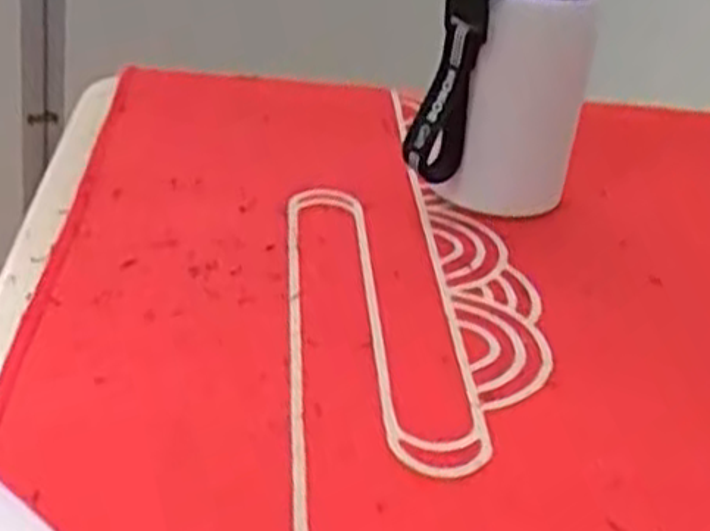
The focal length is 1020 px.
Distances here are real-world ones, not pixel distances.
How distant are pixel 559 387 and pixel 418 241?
0.119 metres

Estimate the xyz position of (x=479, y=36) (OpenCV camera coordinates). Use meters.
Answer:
(0.061, -0.113, 0.496)

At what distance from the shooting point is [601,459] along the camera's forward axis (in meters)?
0.358

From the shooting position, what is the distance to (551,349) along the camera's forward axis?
423 millimetres

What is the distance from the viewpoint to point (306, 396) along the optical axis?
37.0cm

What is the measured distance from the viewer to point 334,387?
0.378 m

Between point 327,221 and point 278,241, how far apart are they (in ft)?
0.104

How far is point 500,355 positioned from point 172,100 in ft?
0.992

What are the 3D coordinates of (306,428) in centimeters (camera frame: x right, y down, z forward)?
(-1.7, 5.6, 35.6)

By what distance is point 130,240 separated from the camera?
18.35 inches

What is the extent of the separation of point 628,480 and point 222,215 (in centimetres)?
24.0

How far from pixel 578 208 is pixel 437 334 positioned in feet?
0.528

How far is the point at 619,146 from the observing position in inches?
23.36

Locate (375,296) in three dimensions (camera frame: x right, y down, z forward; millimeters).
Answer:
(9, 13, 443)

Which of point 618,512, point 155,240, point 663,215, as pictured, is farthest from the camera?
point 663,215

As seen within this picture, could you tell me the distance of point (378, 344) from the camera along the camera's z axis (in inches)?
16.05

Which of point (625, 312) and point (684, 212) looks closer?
point (625, 312)

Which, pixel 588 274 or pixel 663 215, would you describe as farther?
pixel 663 215

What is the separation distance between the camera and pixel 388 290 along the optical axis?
442 mm

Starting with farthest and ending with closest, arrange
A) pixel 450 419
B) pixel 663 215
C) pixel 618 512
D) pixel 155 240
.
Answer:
1. pixel 663 215
2. pixel 155 240
3. pixel 450 419
4. pixel 618 512

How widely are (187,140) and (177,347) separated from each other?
21.3cm

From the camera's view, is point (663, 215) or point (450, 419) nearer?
point (450, 419)

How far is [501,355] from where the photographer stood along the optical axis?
416 mm
